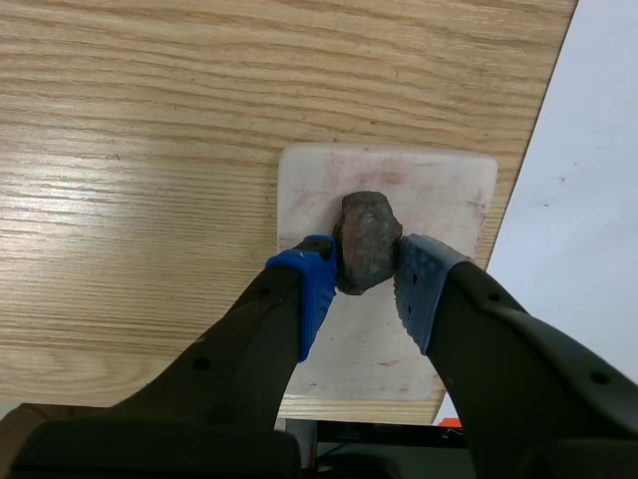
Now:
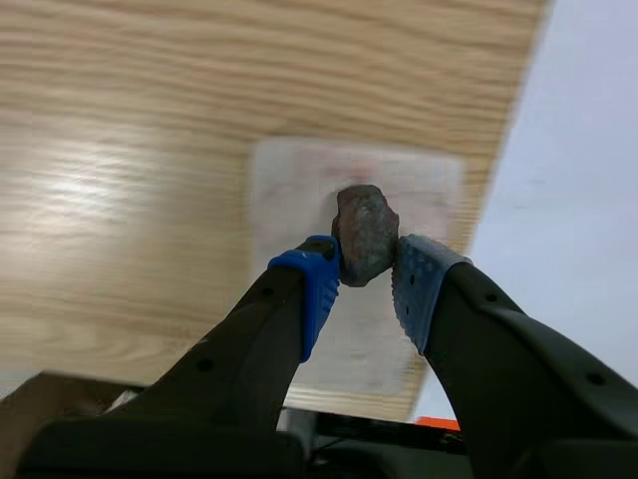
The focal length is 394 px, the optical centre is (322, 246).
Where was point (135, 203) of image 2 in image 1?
[145, 220]
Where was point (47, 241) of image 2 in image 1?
[47, 268]
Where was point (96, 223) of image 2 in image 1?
[102, 244]
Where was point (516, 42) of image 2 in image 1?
[545, 38]
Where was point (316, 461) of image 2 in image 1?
[319, 468]
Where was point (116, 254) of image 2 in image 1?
[124, 277]
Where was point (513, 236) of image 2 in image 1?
[538, 232]
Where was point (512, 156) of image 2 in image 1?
[539, 153]
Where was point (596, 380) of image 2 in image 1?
on the gripper
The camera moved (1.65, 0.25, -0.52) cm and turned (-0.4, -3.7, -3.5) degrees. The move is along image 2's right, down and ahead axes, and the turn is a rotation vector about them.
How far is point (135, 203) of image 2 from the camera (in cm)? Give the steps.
In image 1: (145, 220)
Lens distortion: small
Corrected for the turn = (145, 220) rotated by (0.4, 3.7, 3.5) degrees = (177, 208)
Disparity in x = 177 - 135 = 42 px
Pixels from centre = 177 - 322 = -145 px
Depth = (focal length * move right - pixels from centre * move ahead) / disparity = (394 * 1.65 - (-145) * (-0.52)) / 42 = (650.1 - 75.4) / 42 = 574.7 / 42 = 13.7 cm
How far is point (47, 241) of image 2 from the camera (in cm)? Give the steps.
In image 1: (47, 268)
Lens distortion: small
Corrected for the turn = (47, 268) rotated by (0.4, 3.7, 3.5) degrees = (83, 249)
Disparity in x = 83 - 47 = 36 px
Pixels from centre = 83 - 322 = -239 px
Depth = (focal length * move right - pixels from centre * move ahead) / disparity = (394 * 1.65 - (-239) * (-0.52)) / 36 = (650.1 - 124.28) / 36 = 525.82 / 36 = 14.6 cm
